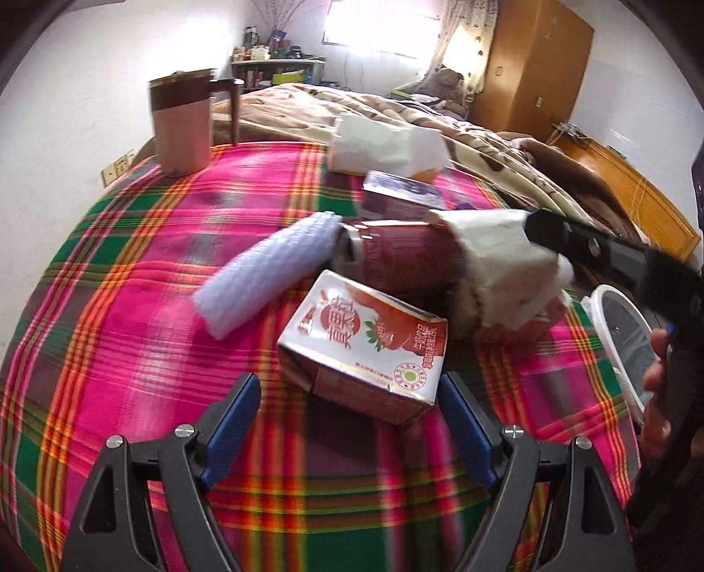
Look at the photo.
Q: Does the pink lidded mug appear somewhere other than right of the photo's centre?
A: Yes.
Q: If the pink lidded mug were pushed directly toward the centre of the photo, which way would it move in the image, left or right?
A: Right.
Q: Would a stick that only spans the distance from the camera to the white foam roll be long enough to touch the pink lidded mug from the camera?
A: No.
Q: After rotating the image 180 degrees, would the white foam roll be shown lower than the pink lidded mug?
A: No.
